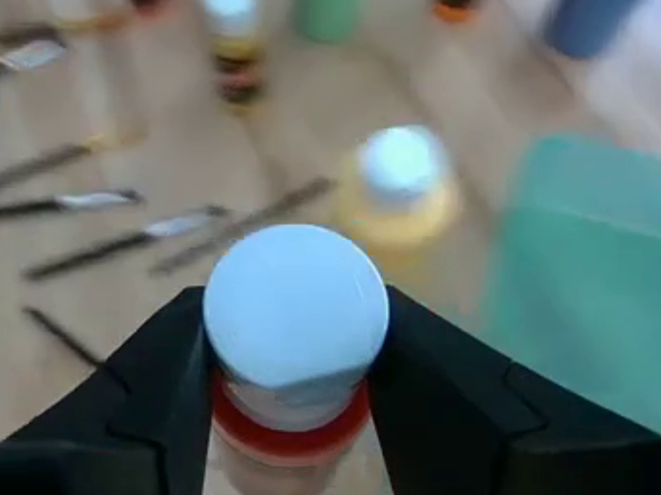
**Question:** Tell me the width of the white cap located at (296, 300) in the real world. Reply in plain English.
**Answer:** The white cap located at (296, 300) measures 26 millimeters across.

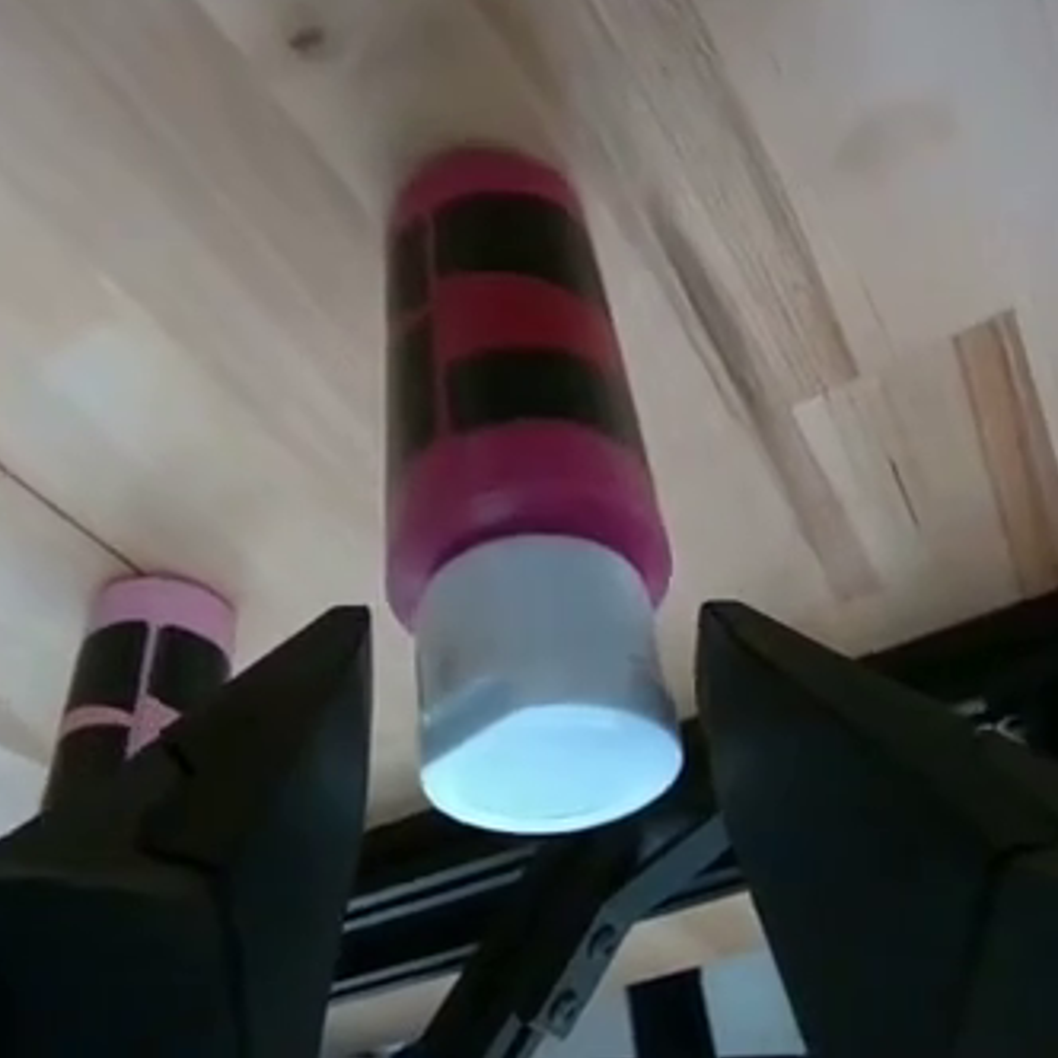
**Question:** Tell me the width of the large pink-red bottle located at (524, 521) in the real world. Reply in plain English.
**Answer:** The large pink-red bottle located at (524, 521) measures 30 millimeters across.

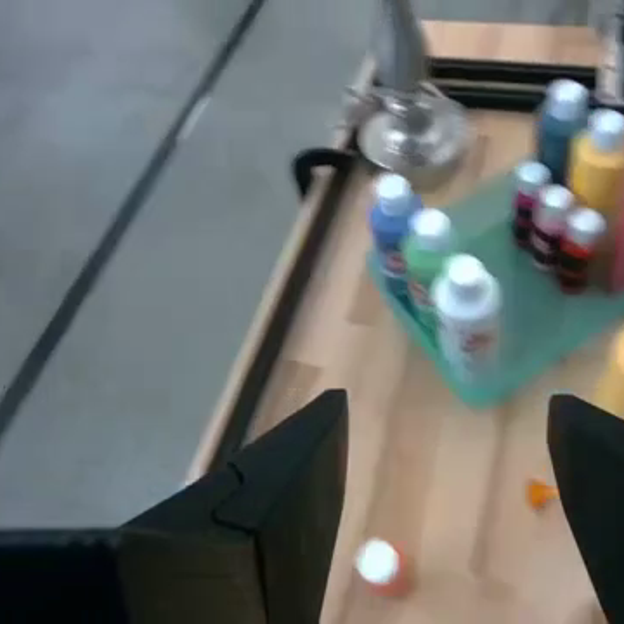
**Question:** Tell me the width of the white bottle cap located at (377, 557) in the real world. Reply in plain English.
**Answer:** The white bottle cap located at (377, 557) measures 29 millimeters across.

